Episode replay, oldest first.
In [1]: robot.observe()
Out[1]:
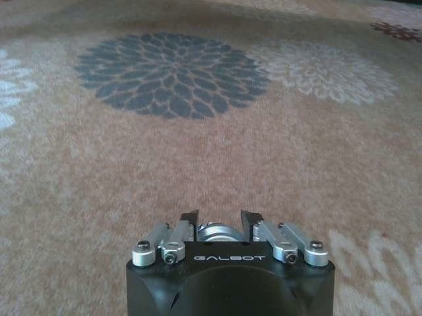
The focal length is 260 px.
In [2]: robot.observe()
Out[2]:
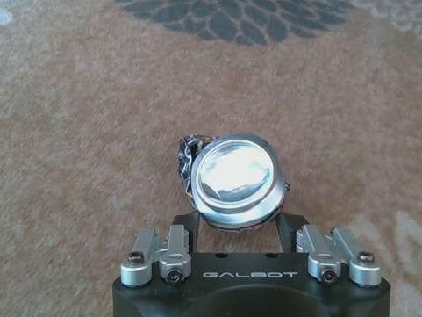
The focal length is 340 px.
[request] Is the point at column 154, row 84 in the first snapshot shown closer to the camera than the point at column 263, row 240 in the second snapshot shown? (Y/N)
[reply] N
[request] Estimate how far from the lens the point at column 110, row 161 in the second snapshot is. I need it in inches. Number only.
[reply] 10.5
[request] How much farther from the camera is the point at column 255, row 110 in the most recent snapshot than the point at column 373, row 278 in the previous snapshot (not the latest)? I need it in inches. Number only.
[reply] 3.1
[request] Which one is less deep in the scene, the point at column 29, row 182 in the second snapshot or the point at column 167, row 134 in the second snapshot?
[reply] point at column 29, row 182 in the second snapshot
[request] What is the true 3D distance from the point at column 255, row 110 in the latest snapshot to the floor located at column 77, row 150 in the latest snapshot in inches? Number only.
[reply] 6.3
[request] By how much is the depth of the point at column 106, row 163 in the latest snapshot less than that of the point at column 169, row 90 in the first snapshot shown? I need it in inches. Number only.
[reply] 7.3
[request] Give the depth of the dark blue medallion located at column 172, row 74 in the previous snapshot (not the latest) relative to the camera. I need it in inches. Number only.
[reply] 19.5
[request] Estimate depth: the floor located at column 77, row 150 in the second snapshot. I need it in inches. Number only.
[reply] 10.6
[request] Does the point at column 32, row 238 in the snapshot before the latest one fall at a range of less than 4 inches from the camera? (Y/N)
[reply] N
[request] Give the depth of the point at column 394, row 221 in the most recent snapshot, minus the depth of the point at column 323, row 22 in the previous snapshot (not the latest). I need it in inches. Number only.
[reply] -25.0
